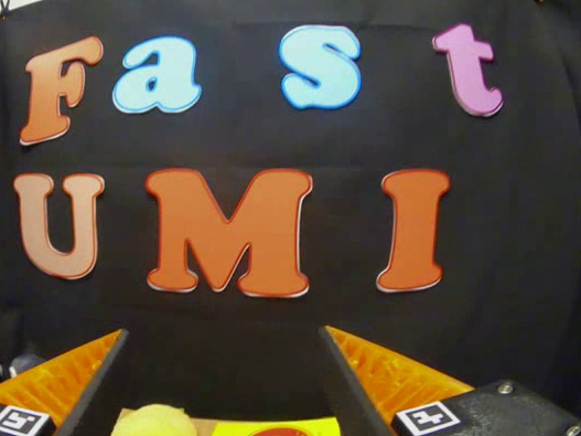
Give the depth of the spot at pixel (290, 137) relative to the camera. 74.6 centimetres
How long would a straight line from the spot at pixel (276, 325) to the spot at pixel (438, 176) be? 49.9 centimetres
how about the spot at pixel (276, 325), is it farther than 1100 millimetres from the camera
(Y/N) N
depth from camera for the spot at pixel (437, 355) 73.8 centimetres
